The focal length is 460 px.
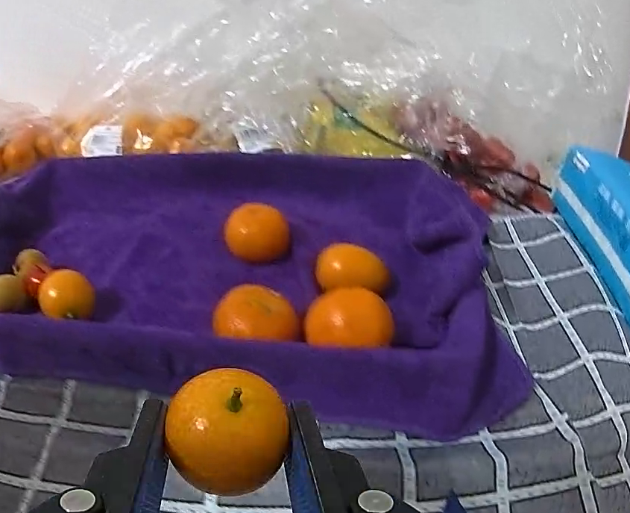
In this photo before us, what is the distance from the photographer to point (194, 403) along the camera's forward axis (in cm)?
9.7

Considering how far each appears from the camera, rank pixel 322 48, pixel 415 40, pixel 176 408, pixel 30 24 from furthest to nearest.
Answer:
1. pixel 30 24
2. pixel 322 48
3. pixel 415 40
4. pixel 176 408

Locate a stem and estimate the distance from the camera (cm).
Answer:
(234, 401), 9.5 cm

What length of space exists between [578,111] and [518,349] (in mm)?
325

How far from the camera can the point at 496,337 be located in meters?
0.239

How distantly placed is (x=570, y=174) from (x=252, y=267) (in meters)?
0.265

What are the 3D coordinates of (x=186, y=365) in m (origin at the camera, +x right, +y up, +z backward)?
(-0.059, -0.051, -0.203)

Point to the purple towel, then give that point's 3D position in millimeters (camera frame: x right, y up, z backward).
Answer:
(189,208), at (-99, 39, -355)

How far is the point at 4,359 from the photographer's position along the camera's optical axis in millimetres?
206

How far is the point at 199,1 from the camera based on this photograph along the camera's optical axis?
39.2 cm

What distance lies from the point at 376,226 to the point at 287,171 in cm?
8.4

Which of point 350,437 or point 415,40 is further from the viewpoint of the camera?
point 415,40

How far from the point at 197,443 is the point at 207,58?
41.5cm

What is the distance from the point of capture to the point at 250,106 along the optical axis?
0.405 m

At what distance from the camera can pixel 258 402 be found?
9.9cm

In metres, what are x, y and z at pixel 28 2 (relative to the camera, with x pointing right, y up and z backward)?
(-0.320, 0.318, -0.411)

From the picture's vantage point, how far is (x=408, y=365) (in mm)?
196

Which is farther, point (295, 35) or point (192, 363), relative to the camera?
point (295, 35)

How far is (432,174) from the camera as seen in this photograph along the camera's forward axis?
1.113 ft
